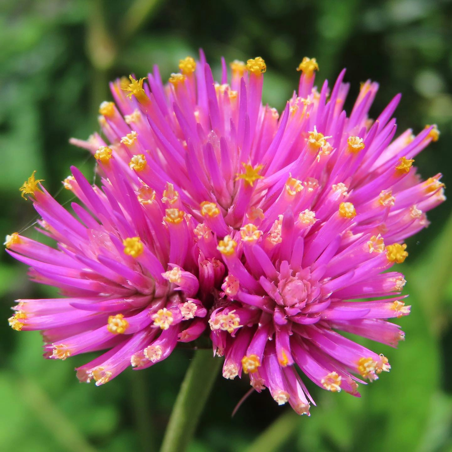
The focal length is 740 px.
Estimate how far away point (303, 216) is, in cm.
4.8
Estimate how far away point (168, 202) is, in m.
0.048
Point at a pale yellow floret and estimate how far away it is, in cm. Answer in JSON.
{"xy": [30, 186], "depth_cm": 5.0}
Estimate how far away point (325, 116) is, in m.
0.052
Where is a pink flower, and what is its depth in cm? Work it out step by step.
Location: (234, 233)
Endpoints: (22, 261), (443, 198)
Size in the image = sqrt((443 - 22)^2 + (261 - 198)^2) = 426 px
Real size: about 2.8 cm
Distance = focal length * real size / size in the image = 740 * 2.8 / 426 = 4.9 cm
